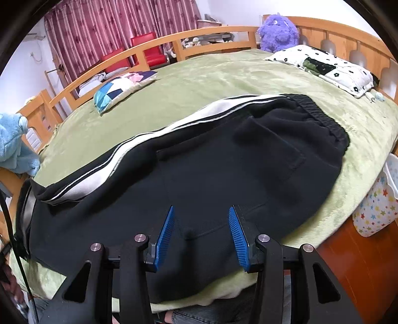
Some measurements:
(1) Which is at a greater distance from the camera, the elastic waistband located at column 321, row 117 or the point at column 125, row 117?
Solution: The point at column 125, row 117
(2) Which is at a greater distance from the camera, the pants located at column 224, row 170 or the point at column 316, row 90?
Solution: The point at column 316, row 90
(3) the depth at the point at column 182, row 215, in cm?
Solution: 17.3 centimeters
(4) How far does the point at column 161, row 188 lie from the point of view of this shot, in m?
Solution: 0.207 meters
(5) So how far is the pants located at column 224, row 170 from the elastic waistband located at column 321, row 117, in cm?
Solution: 17.8 centimeters
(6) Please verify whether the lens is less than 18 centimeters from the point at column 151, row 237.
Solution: Yes
